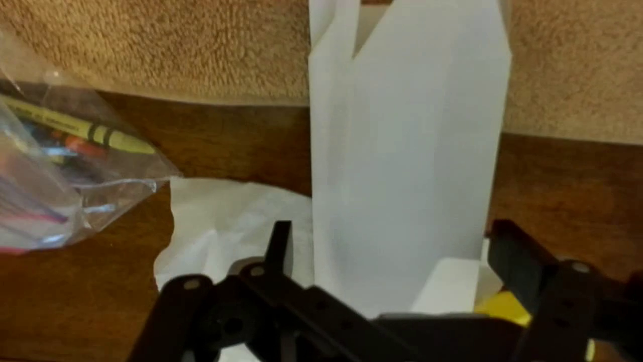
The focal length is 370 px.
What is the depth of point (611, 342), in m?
0.12
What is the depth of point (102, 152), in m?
0.17
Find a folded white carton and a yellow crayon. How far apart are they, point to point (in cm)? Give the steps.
Folded white carton: at (406, 151), depth ~ 15.1 cm
Yellow crayon: at (70, 123), depth ~ 16.8 cm
Difference in the image plane ~ 15.0 cm
Depth difference = 16.8 - 15.1 = 1.7 cm
Straight-line distance = sqrt(difference in the image plane**2 + depth difference**2) = sqrt(15.0**2 + 1.7**2) = 15.1 cm
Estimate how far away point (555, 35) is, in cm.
16.1
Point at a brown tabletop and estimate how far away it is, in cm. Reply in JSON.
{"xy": [241, 143], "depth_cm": 17.8}
